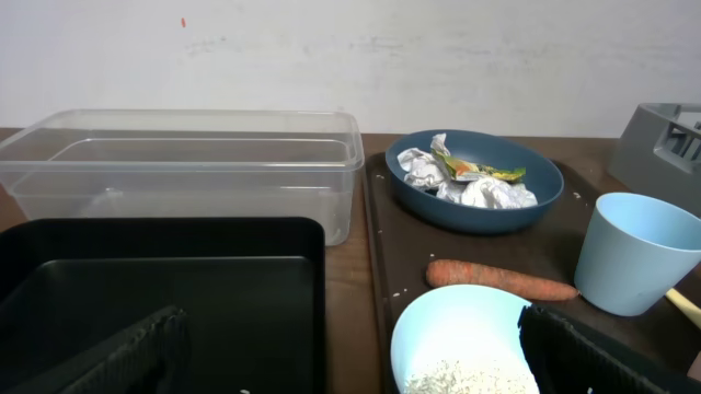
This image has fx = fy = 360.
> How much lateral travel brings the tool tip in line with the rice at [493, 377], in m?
0.094 metres right
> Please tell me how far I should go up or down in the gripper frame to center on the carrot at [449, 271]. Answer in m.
0.119 metres down
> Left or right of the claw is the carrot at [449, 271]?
Right
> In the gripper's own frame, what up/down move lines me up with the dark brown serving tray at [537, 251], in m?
0.137 metres down
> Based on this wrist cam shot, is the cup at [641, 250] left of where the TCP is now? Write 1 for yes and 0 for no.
0
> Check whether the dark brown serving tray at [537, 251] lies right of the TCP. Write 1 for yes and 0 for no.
1
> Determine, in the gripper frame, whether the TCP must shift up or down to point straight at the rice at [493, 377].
Down
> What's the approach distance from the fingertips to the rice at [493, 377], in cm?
8.9 centimetres
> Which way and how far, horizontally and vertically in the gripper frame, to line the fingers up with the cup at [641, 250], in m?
0.209 metres right; 0.074 metres down
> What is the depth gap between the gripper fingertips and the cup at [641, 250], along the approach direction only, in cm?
14.2 centimetres
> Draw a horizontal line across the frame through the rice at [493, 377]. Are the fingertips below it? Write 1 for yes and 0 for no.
0
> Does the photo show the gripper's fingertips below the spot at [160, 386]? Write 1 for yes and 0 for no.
0
